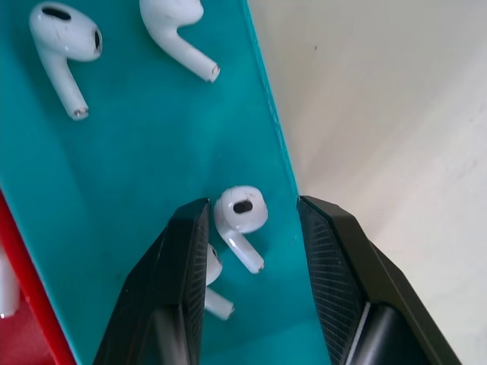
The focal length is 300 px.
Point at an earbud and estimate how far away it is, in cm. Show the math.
Location: (65, 33)
Edge pixels: (45, 68), (101, 42)
Span in pixels = √((101 − 45)² + (68 − 42)²) = 62 px
Real span ≈ 2.0 cm
Depth = focal length × real span / span in pixels = 300 × 2.0 / 62 = 9.7 cm
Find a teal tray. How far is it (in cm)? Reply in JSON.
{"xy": [95, 185], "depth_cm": 10.1}
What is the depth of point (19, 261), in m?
0.077
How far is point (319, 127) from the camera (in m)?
0.126
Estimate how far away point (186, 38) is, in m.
0.106
